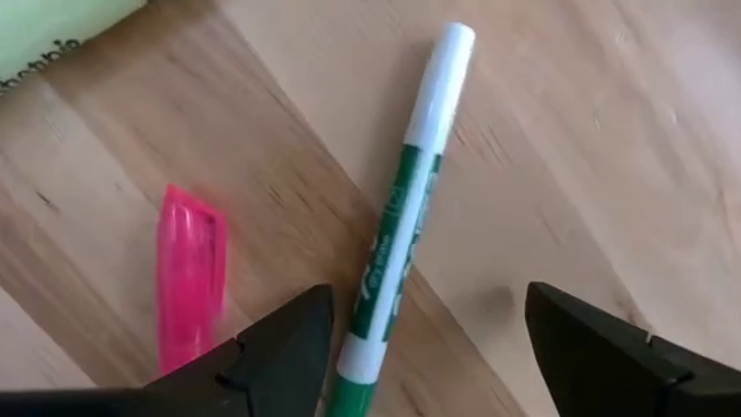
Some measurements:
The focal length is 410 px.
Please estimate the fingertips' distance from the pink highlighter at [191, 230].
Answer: 2.5 in away.
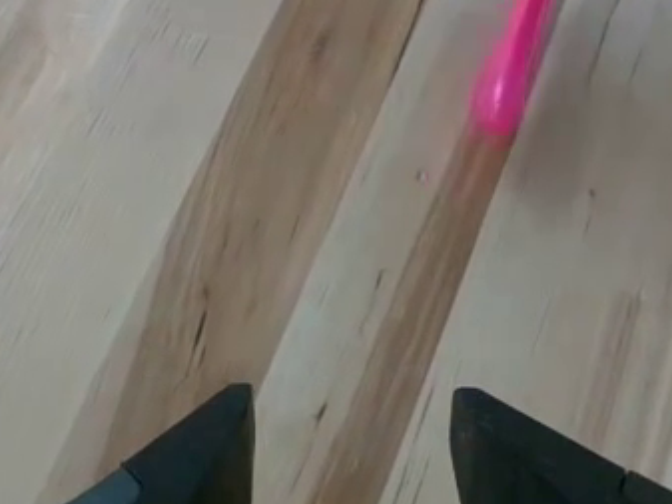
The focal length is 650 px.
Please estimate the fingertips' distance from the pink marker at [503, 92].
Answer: 5.6 in away.
